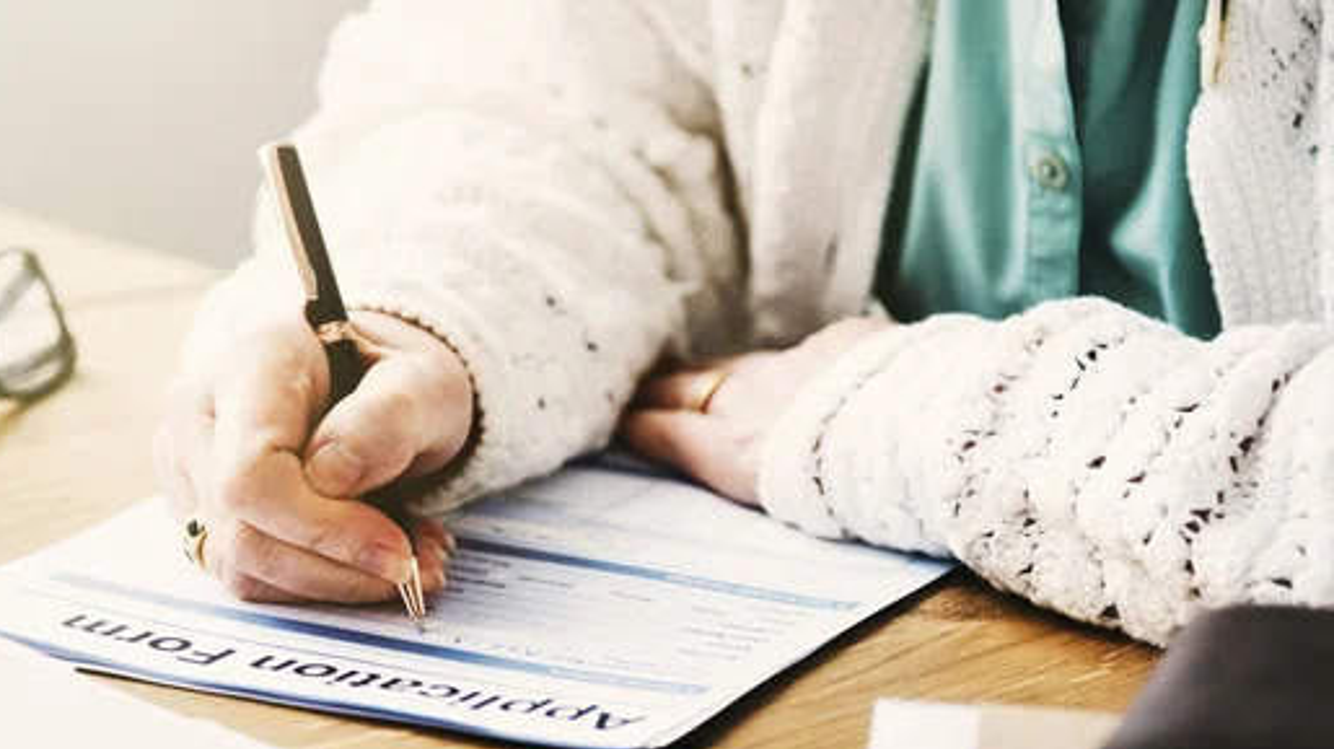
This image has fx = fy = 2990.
| physical length of the pen at (332, 325) | 14.5 centimetres |
| depth to the pen at (332, 325) | 85.8 centimetres |
| the paper document at (508, 615) distance from viewpoint | 80.4 centimetres |
